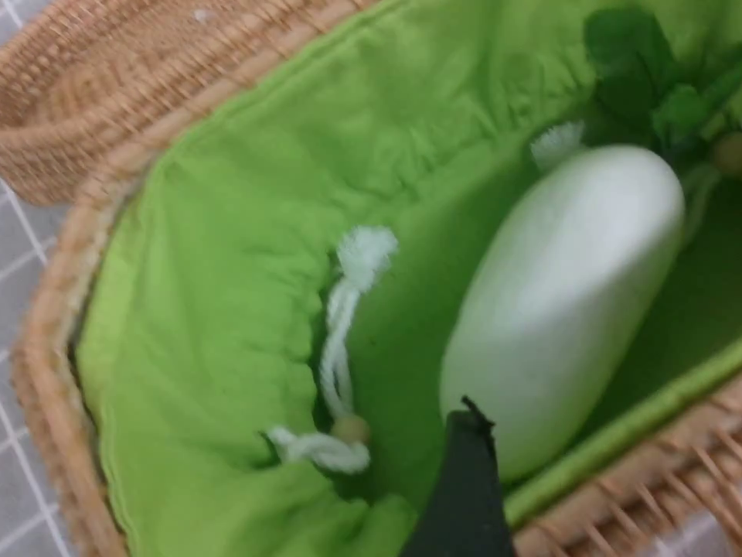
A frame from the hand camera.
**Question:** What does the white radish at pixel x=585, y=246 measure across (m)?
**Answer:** Around 0.051 m across.

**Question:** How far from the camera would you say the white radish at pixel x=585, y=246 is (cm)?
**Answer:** The white radish at pixel x=585, y=246 sits about 20.5 cm away.

